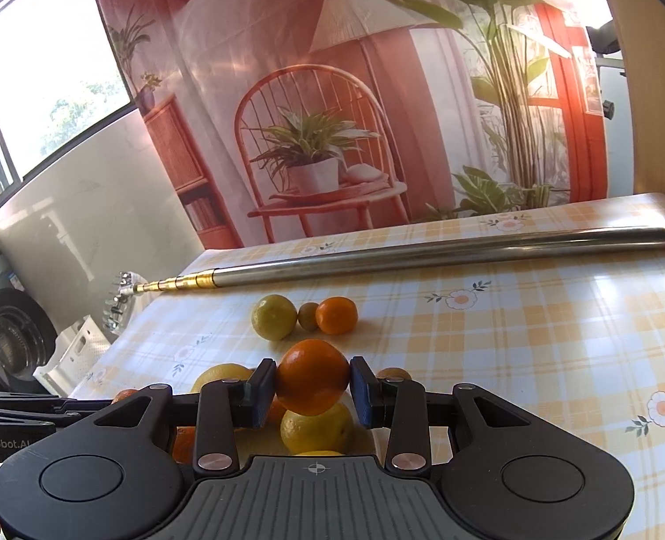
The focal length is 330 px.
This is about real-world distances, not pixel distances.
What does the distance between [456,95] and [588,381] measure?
1.996 feet

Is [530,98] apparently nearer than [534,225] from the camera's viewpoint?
No

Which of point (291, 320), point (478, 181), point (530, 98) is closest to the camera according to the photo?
point (291, 320)

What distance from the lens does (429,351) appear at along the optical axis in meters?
0.262

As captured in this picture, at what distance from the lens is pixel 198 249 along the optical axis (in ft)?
4.394

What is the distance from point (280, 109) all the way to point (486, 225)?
1.874 feet

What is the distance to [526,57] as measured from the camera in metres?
0.469

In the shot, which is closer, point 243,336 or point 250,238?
point 243,336

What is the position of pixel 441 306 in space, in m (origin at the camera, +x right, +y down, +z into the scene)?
(0.105, 0.034, 0.305)

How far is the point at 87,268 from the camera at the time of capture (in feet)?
3.774

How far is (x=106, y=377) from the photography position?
36.9 centimetres

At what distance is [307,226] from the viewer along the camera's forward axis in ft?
3.016

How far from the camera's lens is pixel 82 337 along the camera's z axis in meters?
0.973

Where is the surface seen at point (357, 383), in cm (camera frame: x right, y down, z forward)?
(0.9, 4.1, 11.3)

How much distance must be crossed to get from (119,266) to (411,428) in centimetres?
149.0

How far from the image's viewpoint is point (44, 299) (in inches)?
42.36

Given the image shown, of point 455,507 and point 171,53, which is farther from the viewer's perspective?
point 171,53

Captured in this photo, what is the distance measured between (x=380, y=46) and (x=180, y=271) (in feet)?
3.930

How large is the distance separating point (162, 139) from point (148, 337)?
0.754 m

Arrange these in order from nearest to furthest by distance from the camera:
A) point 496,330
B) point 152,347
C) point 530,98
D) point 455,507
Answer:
point 455,507, point 496,330, point 152,347, point 530,98

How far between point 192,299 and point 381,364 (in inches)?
13.60

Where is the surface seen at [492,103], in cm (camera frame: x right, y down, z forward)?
(33.4, -34.9, 56.2)

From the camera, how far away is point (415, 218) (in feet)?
2.605
